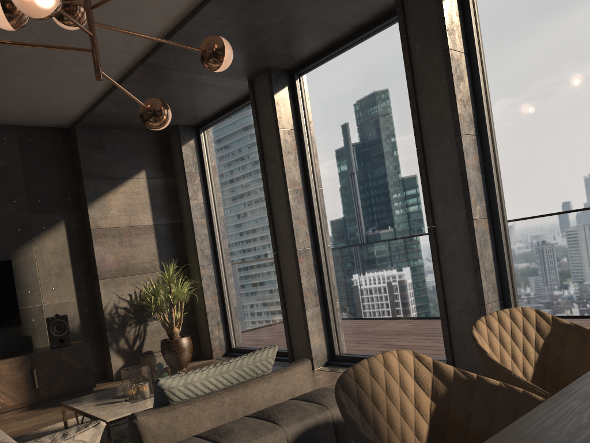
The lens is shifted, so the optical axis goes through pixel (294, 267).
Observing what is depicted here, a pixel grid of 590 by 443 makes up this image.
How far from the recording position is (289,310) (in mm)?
5262

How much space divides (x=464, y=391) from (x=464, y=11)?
3.29 m

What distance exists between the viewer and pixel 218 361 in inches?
246

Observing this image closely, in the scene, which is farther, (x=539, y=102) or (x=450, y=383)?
(x=539, y=102)

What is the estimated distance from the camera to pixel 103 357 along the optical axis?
612 centimetres

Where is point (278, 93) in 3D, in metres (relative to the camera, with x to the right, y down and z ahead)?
(-0.17, -1.73, 5.02)

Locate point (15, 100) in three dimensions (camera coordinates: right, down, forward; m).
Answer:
(-2.75, -1.65, 5.01)

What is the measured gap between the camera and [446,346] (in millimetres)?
3852

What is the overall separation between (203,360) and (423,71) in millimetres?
4381

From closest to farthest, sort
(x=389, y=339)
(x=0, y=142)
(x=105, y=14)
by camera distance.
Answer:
(x=105, y=14)
(x=389, y=339)
(x=0, y=142)

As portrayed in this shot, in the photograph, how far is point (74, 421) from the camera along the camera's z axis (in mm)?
4338

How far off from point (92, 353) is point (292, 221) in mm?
2989

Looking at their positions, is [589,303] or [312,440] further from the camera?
[589,303]

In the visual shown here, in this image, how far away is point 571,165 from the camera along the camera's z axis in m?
3.32

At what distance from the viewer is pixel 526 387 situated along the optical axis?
4.52 feet

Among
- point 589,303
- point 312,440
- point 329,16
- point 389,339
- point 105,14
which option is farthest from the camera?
point 389,339

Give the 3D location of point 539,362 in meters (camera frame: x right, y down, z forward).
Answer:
(0.84, 0.32, 1.74)

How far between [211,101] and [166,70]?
3.57 feet

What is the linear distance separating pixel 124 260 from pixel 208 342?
4.86 feet

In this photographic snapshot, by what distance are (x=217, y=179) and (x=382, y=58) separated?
111 inches

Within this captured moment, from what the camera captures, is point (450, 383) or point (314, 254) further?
point (314, 254)

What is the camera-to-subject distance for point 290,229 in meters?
5.10

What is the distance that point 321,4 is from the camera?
12.8 ft
